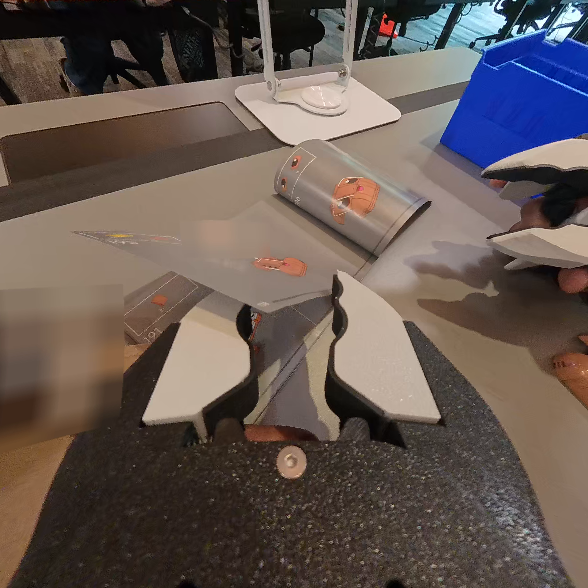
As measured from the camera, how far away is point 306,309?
0.202 meters

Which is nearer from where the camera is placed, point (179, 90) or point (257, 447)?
point (257, 447)

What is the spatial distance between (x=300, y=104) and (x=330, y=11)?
4.843 m

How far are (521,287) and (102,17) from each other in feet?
5.814

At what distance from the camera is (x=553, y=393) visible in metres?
0.197

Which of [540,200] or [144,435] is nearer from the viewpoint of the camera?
[144,435]

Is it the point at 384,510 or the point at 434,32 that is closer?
the point at 384,510

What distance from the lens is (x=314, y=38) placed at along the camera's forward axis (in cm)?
169.9

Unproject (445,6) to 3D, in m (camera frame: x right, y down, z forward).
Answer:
(2.173, -4.111, 3.532)

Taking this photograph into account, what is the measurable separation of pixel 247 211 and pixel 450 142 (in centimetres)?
32.7

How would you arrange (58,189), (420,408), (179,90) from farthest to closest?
(179,90) > (58,189) > (420,408)

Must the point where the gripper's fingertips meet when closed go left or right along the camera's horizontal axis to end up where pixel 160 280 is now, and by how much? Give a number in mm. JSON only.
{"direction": "left", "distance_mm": 108}

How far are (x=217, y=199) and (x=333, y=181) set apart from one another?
0.394 feet

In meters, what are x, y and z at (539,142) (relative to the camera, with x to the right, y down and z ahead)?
(0.288, -0.178, 0.290)

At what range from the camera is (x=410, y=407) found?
64mm

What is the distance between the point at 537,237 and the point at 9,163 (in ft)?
1.511

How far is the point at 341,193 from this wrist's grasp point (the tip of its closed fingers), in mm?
117

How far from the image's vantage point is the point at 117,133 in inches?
11.43

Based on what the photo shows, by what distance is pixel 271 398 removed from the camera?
0.168m

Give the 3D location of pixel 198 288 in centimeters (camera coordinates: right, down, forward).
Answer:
(-7.7, -0.4, 20.0)

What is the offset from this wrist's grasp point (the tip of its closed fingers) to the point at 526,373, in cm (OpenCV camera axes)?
(19.2, 7.5, 5.8)

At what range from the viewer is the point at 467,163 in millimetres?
351

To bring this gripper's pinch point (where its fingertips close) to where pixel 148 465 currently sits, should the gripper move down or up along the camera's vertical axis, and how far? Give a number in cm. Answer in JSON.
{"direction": "down", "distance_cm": 4.6}

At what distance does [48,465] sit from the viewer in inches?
5.39

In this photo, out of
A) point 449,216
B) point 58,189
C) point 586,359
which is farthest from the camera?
point 449,216

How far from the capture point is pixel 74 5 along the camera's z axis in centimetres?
99.9

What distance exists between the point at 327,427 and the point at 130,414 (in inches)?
5.31
